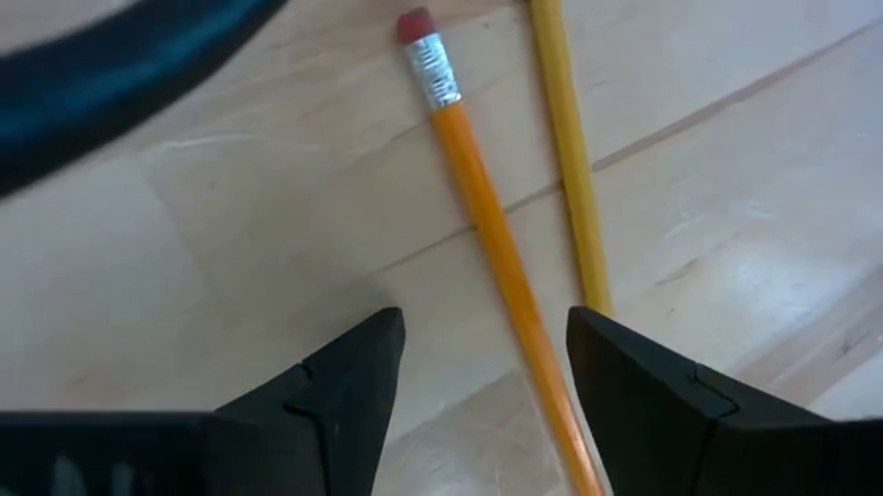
To get to the orange pencil near 483,228, what vertical direction in the photo does the yellow pencil near 570,152 need to move in? -> down
Does the yellow pencil near 570,152 have to be pushed rightward to align with the gripper, assuming the gripper remains in place? -> no
